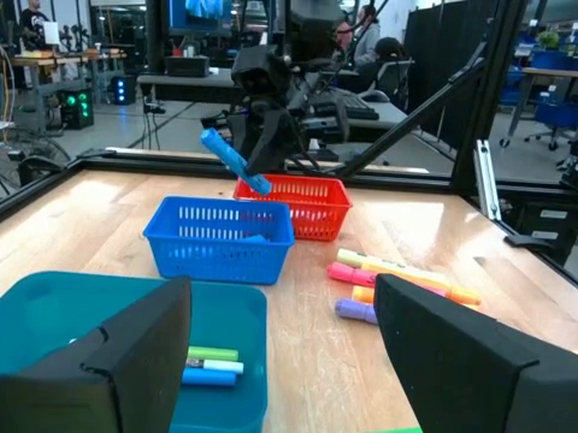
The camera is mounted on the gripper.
Relative to the end effector, the blue marker at x=214, y=143 falls on the left.
The up/down offset of the teal bin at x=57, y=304 from the tool axis, in the end effector's frame, is twelve centimetres down.
In camera coordinates, the blue marker at x=214, y=143 has a depth of thirty-eight centimetres.
